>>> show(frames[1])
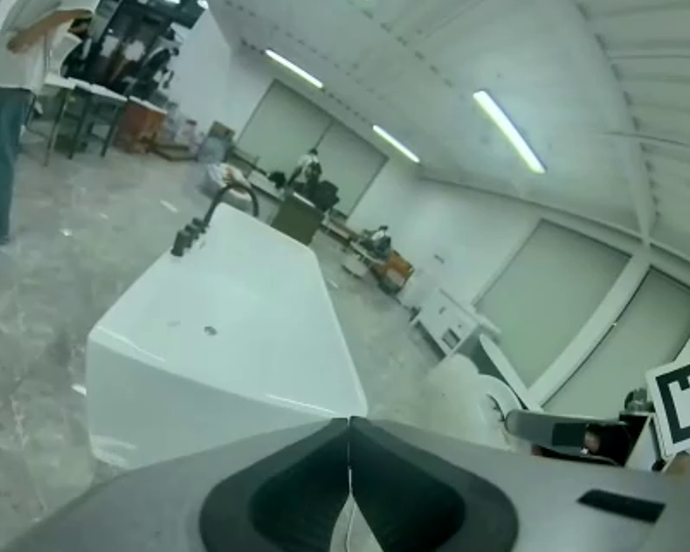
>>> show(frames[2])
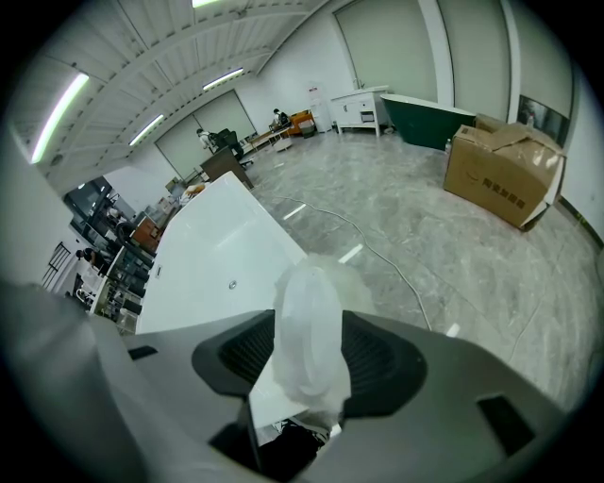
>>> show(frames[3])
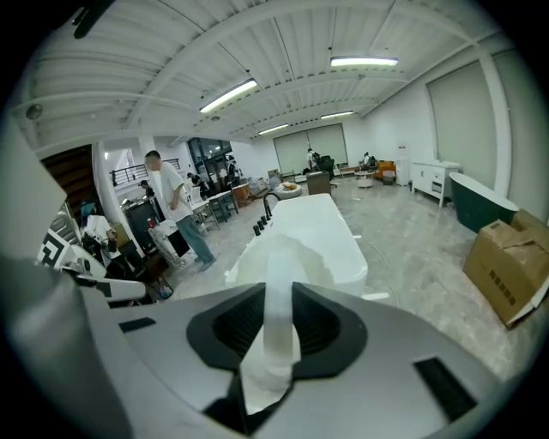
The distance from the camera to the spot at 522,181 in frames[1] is 3472mm.
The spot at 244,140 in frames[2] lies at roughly 4607mm from the camera.
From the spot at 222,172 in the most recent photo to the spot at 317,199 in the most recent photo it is 7031mm.
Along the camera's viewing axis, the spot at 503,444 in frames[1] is 200mm out.
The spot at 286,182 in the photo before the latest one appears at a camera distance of 1802mm.
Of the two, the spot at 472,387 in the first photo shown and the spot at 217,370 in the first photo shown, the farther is the spot at 217,370 in the first photo shown.
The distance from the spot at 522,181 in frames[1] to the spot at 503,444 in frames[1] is 4465mm.
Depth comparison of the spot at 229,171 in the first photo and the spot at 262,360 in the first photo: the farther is the spot at 229,171 in the first photo.
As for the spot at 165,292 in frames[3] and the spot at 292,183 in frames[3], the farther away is the spot at 292,183 in frames[3].
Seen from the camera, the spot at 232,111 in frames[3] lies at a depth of 2617mm.
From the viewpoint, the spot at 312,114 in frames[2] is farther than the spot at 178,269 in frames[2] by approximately 2119mm.
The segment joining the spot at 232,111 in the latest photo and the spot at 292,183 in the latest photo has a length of 2843mm.
